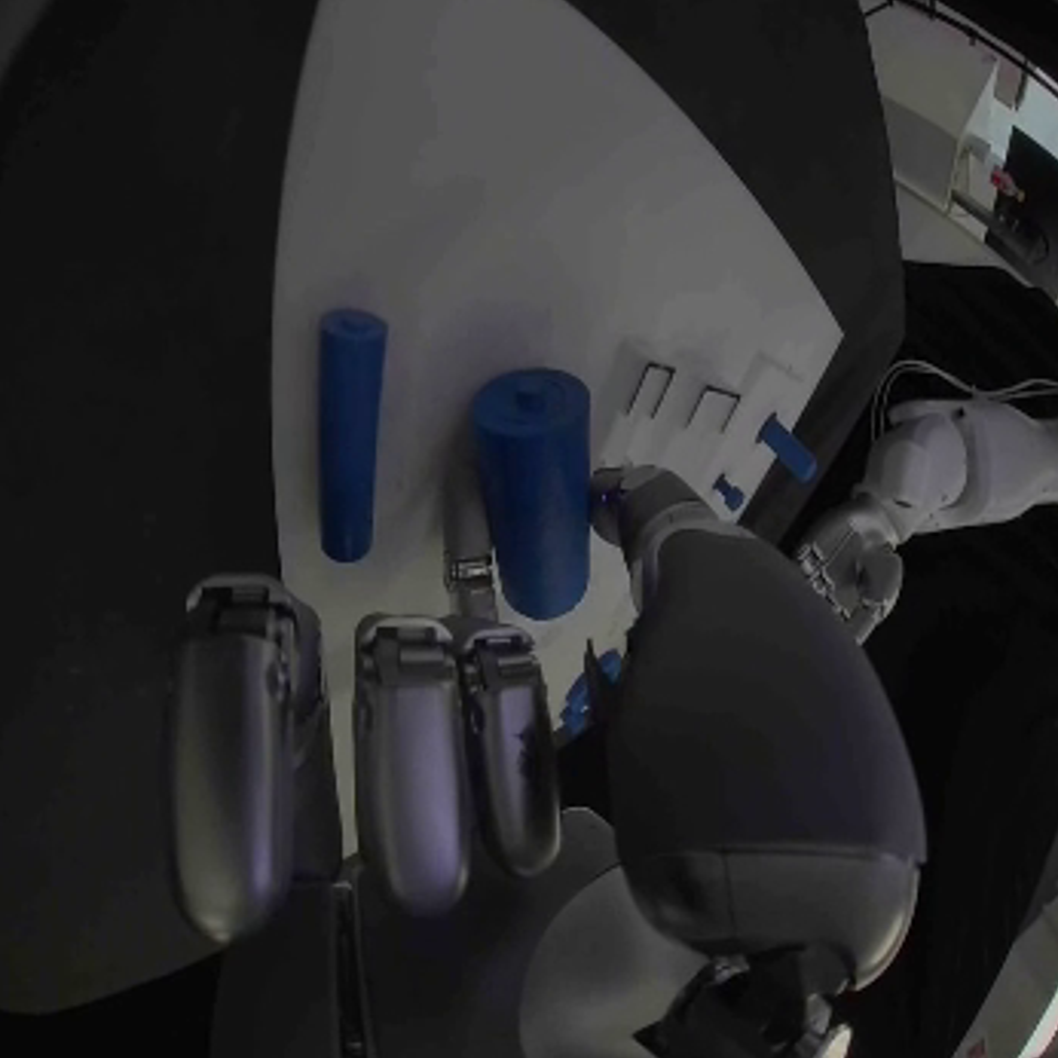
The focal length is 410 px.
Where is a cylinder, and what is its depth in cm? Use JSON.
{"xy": [350, 344], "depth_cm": 6.9}
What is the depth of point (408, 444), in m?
0.11
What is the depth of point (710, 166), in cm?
11.1
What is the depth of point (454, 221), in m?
0.08
